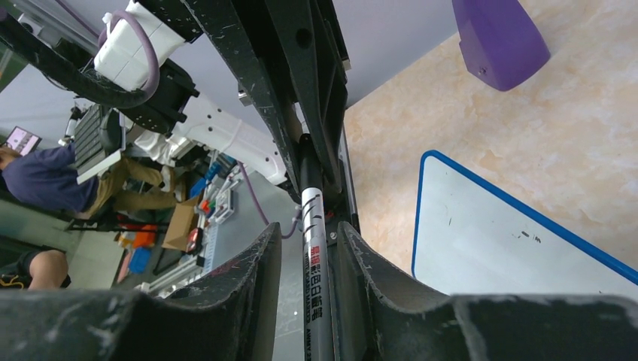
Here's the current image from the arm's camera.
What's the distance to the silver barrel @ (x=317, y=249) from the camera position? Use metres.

0.135 metres.

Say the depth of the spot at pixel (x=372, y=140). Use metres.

0.686 metres.

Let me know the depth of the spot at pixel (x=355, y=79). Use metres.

0.806 metres.

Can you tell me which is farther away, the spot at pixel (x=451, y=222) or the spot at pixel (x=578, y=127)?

The spot at pixel (x=578, y=127).

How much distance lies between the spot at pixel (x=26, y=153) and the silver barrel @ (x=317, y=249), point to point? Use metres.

3.247 metres.

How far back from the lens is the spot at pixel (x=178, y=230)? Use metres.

2.338 metres.

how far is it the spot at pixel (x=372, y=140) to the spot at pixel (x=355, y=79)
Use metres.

0.207 metres.

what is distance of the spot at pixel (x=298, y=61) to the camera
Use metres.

0.162 metres.

